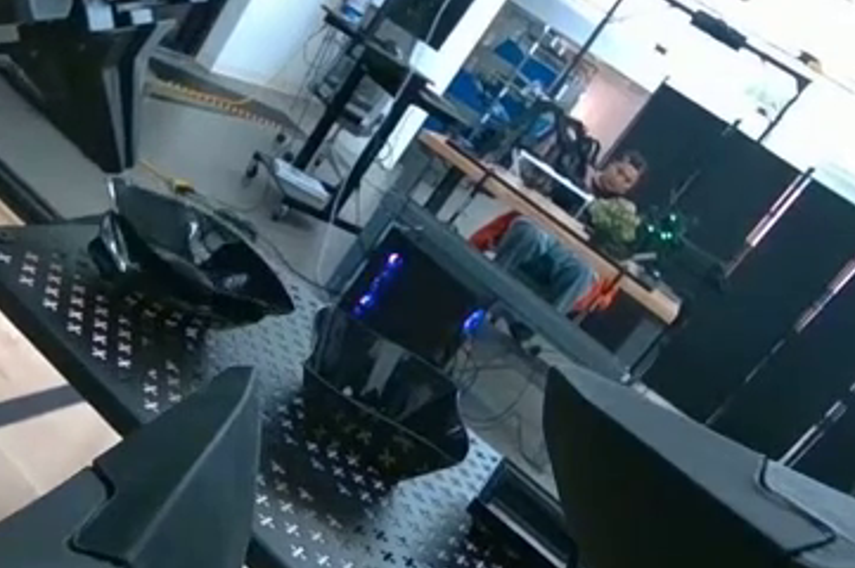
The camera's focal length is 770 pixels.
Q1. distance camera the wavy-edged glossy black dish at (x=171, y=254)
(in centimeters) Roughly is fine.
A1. 37 centimeters.

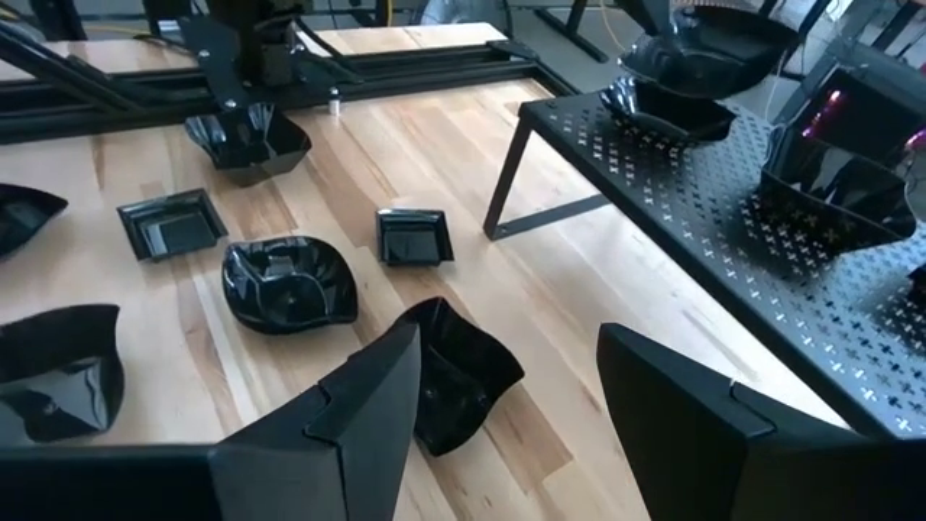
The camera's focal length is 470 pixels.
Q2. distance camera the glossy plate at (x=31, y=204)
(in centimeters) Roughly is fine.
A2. 34 centimeters.

